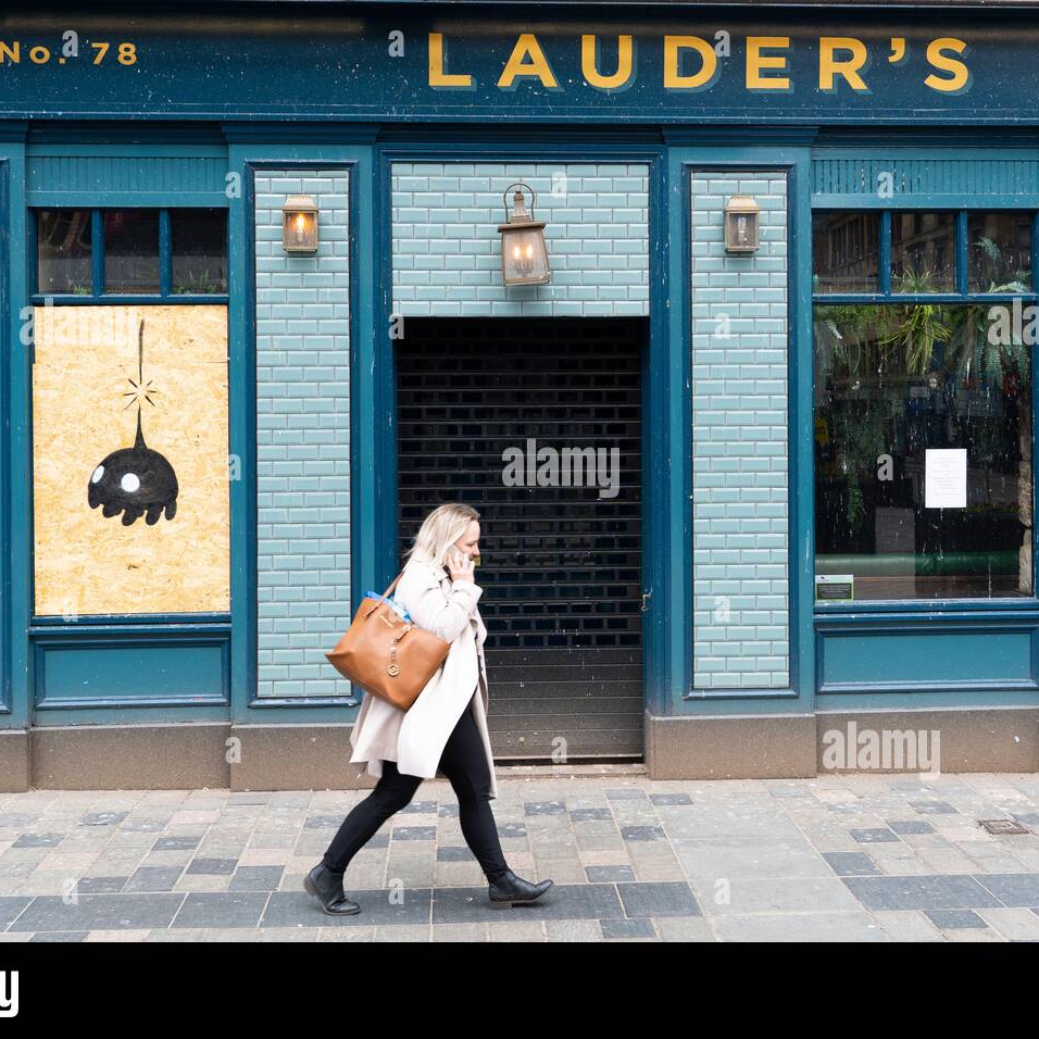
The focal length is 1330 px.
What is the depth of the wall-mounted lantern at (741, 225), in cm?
828.1
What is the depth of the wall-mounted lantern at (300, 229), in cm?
808.6
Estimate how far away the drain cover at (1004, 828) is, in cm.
737.1
